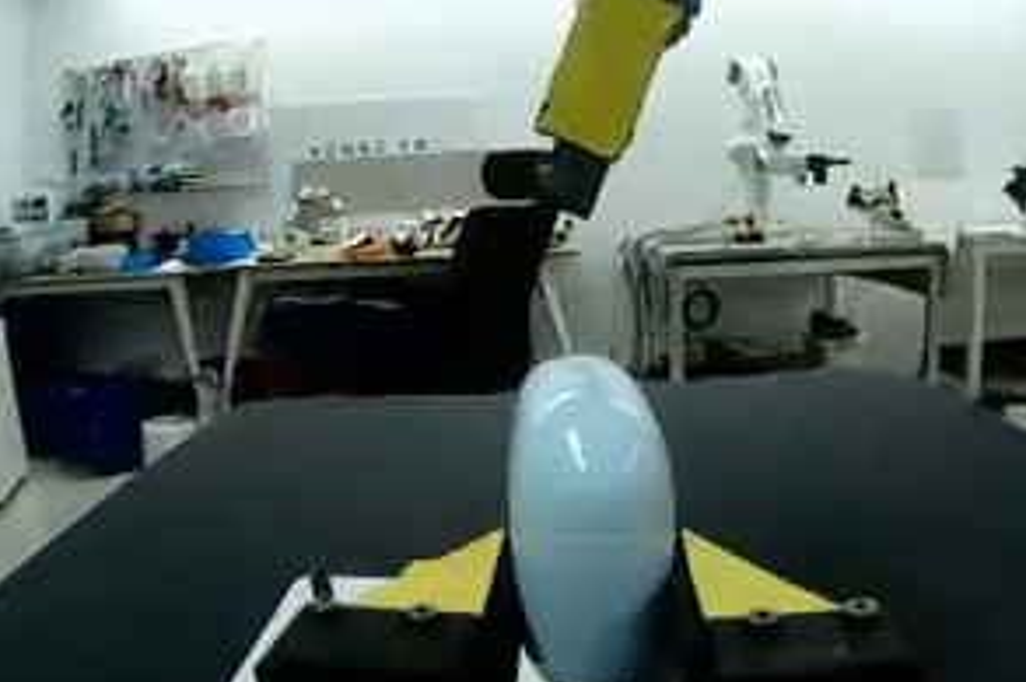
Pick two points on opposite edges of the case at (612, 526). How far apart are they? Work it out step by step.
Physical size: about 2.3 cm
Endpoints: (509, 526), (677, 526)
Size in pixels = 677 - 509 = 168 px
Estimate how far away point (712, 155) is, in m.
3.10
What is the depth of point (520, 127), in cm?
306.2
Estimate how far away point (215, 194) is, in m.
2.99
